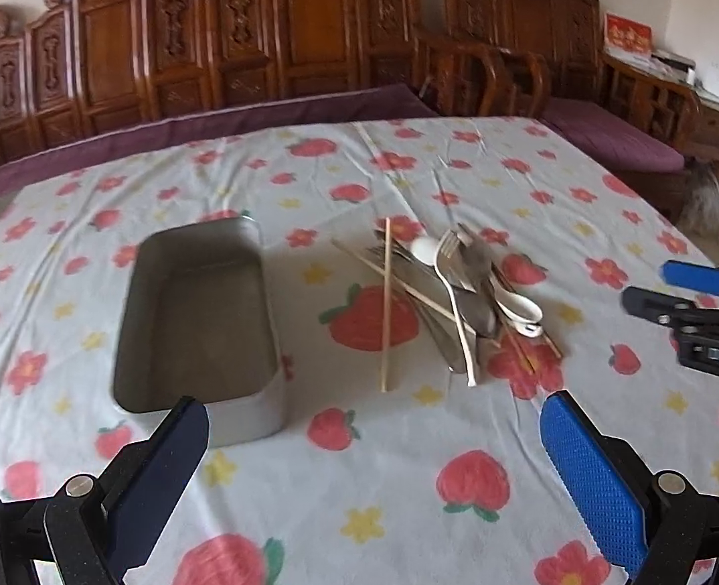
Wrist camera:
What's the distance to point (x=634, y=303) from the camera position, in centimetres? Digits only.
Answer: 21.1
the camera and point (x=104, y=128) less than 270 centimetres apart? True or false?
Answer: true
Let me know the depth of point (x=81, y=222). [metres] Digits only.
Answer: 0.492
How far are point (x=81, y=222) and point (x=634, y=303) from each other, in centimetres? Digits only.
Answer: 64.6
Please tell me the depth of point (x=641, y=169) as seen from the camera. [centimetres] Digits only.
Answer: 94.3
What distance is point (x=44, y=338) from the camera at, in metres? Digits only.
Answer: 0.335
